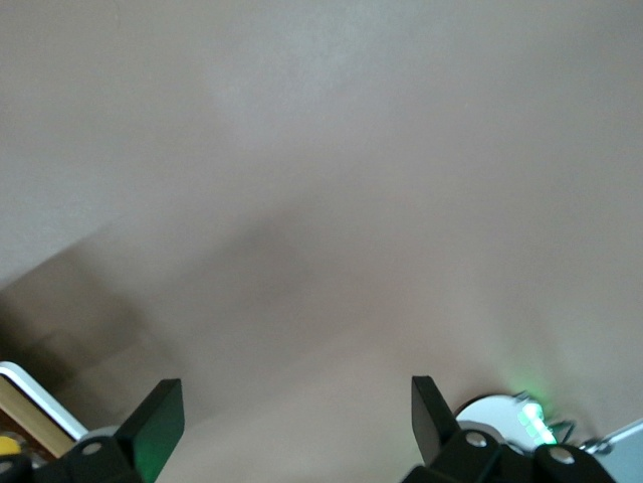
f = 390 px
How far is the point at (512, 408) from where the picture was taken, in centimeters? 67.1 centimeters
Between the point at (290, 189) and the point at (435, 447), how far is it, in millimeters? 452 millimeters
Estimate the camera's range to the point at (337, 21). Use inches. 18.9 inches
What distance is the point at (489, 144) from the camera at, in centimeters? 54.1 centimeters
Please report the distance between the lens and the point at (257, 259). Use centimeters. 57.0 centimeters
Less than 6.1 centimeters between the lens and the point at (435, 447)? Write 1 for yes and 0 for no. 0
